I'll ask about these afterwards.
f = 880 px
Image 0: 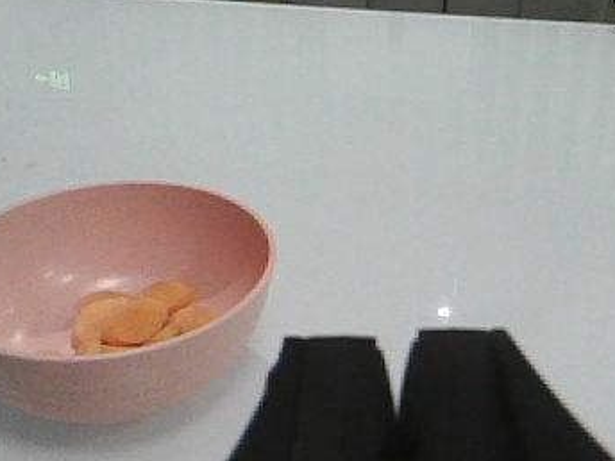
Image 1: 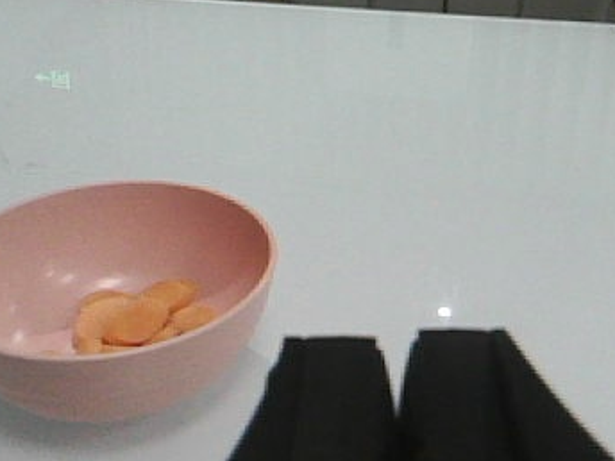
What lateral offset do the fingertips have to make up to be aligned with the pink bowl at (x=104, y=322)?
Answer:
12.2cm left
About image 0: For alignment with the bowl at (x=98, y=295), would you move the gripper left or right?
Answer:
left
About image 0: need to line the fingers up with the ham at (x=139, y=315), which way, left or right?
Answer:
left
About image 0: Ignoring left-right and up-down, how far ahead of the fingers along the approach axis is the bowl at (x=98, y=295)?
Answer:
25.2cm
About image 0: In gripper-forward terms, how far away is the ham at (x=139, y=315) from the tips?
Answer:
23.6cm
